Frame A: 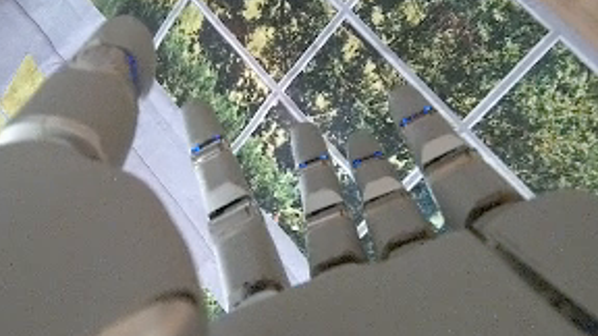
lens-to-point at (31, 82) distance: 77.7 cm.
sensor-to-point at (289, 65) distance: 61.3 cm.
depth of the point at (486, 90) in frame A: 52.7 cm.
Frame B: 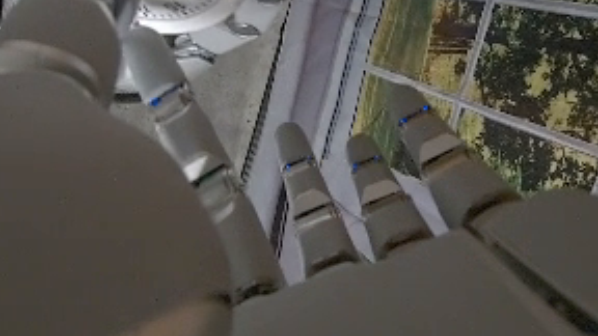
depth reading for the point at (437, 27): 66.5 cm.
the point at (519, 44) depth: 56.9 cm.
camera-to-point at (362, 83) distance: 78.6 cm.
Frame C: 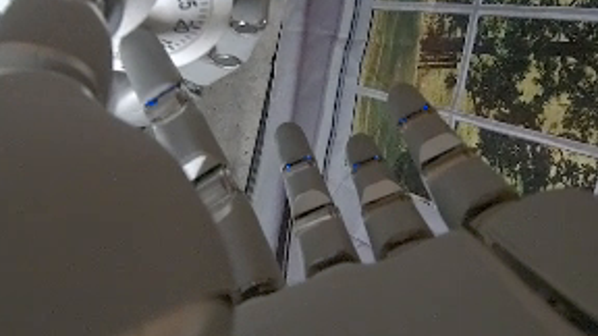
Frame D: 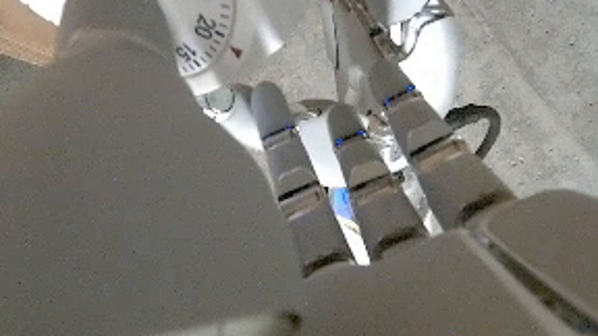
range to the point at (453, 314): 6.2 cm.
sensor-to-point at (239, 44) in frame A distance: 63.7 cm.
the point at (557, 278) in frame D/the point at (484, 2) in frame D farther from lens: The point at (484, 2) in frame D.
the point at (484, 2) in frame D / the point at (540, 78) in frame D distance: 16.4 cm.
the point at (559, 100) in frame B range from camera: 53.3 cm.
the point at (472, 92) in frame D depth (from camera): 88.3 cm.
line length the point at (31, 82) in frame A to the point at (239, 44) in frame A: 39.8 cm.
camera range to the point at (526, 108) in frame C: 55.5 cm.
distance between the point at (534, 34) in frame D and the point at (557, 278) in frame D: 92.4 cm.
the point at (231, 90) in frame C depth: 104.1 cm.
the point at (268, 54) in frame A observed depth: 62.3 cm.
